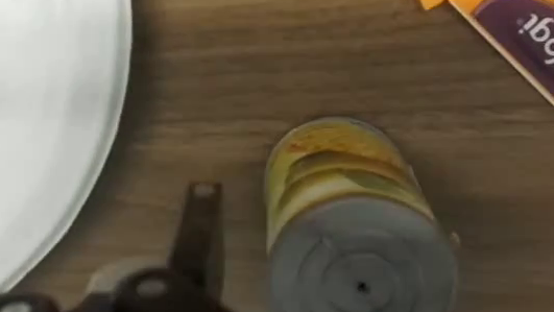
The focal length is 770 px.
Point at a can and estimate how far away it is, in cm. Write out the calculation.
Position in the image: (363, 261)
Opposite edges: (266, 244), (455, 236)
Size in the image = sqrt((455 - 266)^2 + (244 - 236)^2) = 189 px
Real size: about 4.0 cm
Depth = focal length * real size / size in the image = 770 * 4.0 / 189 = 16.3 cm
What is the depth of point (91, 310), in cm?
11.7
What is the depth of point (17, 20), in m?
0.22
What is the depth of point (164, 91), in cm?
22.8
